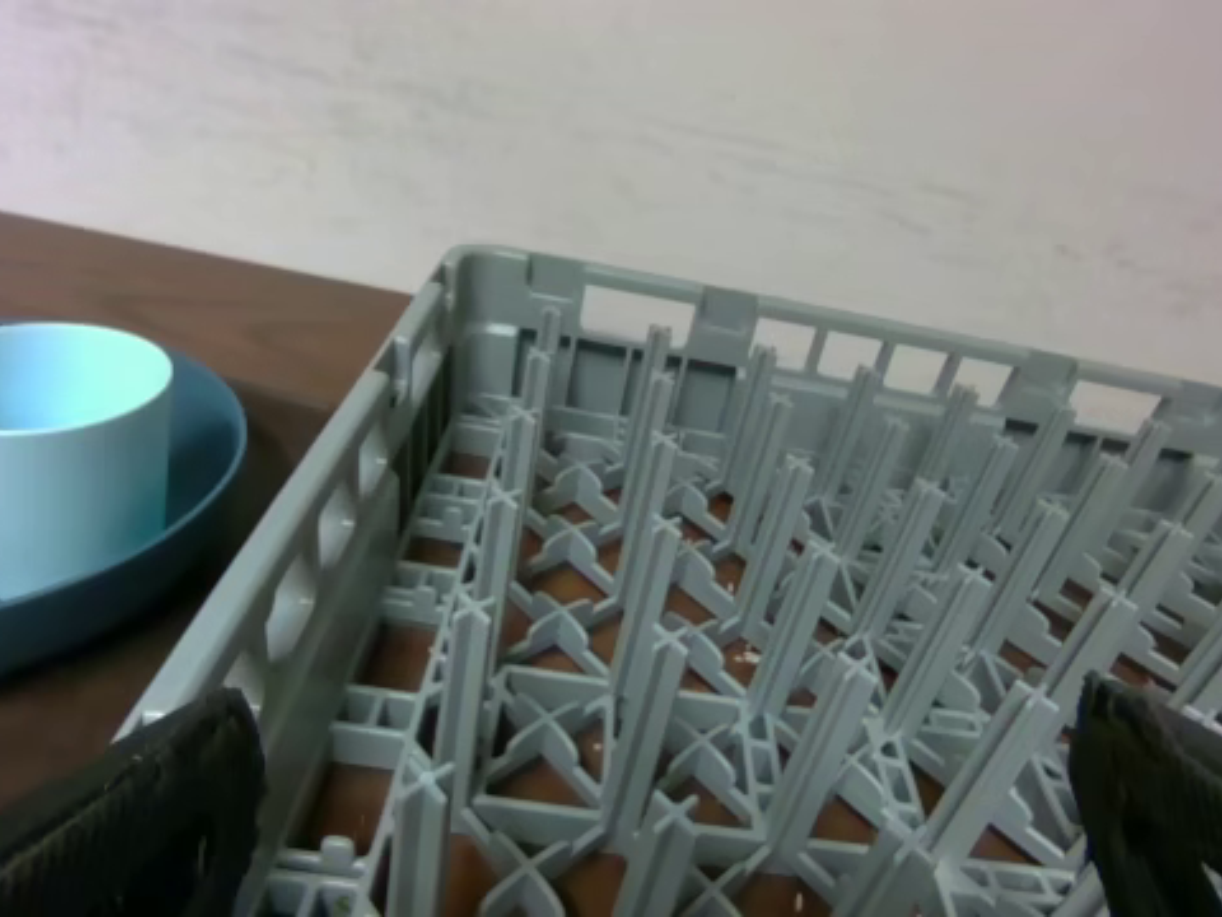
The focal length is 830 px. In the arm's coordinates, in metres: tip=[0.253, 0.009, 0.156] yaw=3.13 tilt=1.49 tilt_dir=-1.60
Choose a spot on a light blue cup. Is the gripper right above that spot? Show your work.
Light blue cup: pixel (29, 403)
Going straight down, the gripper lands: below the picture
Error right in the picture ≈ -0.208 m
Error up in the picture ≈ 0.196 m
Picture right, in the arm's axes = (cos(yaw), sin(yaw)) = (cos(3.13), sin(3.13)) = (-1.000, 0.012)
Picture up, in the arm's axes = (-sin(yaw), cos(yaw)) = (-0.012, -1.000)
Move = error right × picture right + error up × picture up = -0.208 × (-1.000, 0.012) + 0.196 × (-0.012, -1.000) = (0.206, -0.198) m
Target = tip + move = (0.253, 0.009) + (0.206, -0.198) = (0.459, -0.189) m
Length of the move = √(0.206² + (-0.198)²) = 0.286 m
Lined up (within 0.02 m)? 0.286 ≥ 0.02, so no
